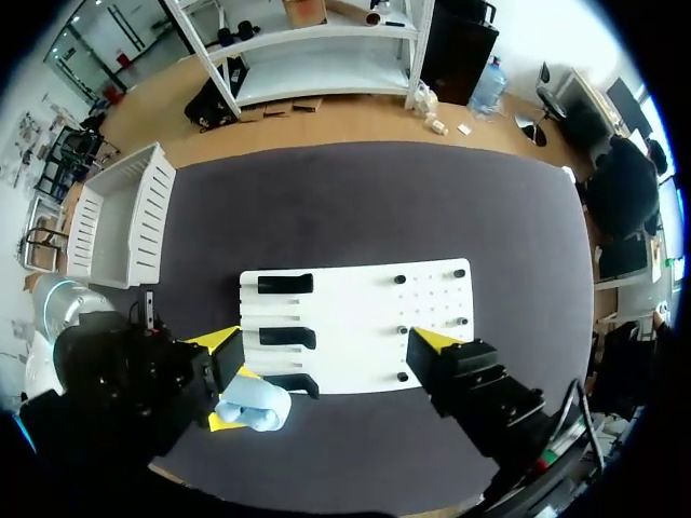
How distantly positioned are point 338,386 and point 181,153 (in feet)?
5.764

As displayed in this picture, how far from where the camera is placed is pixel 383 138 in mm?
1151

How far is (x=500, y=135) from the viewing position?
3.637ft

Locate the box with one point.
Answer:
[125, 216]

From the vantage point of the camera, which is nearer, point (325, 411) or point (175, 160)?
point (325, 411)

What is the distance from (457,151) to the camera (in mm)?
302

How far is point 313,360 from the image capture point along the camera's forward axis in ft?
0.823

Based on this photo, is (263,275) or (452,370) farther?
(263,275)

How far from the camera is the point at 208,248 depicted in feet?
0.983

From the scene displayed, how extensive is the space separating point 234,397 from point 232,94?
5.392ft

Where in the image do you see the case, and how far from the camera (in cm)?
(254, 405), 9.7 cm

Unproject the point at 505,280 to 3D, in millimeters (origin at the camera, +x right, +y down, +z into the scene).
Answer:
(248, 41, 256)

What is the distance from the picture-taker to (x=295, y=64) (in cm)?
117.3

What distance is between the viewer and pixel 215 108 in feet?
3.795

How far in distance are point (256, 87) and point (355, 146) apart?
1350 mm

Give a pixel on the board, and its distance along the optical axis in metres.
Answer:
[355,282], 0.266 metres

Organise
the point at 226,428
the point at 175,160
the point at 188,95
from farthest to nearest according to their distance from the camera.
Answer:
the point at 188,95 > the point at 175,160 > the point at 226,428

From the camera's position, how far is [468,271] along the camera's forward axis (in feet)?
0.846

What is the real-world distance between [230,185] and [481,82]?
5.314ft

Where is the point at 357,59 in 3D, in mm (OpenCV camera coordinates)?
(174, -1306, 1137)
